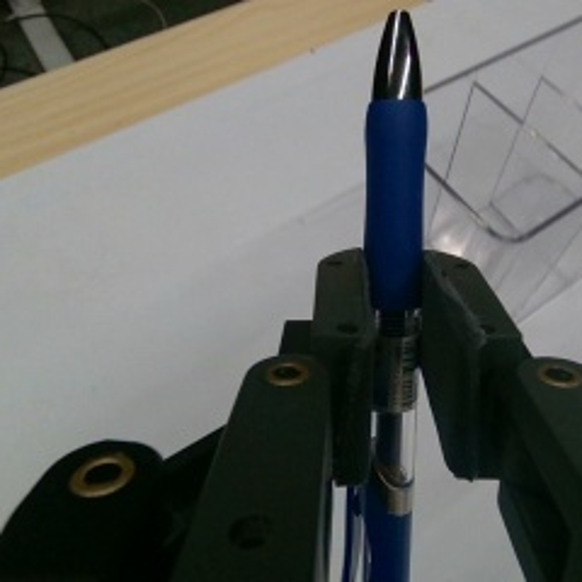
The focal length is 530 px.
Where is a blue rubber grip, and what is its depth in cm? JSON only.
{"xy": [396, 115], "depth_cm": 8.9}
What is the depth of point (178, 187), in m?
0.274
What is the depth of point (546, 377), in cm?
7.3
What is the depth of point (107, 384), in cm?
22.2
